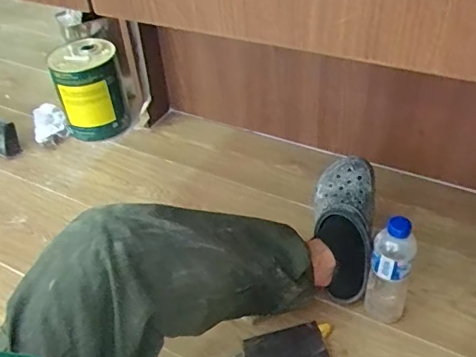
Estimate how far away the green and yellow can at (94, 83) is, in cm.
121.0
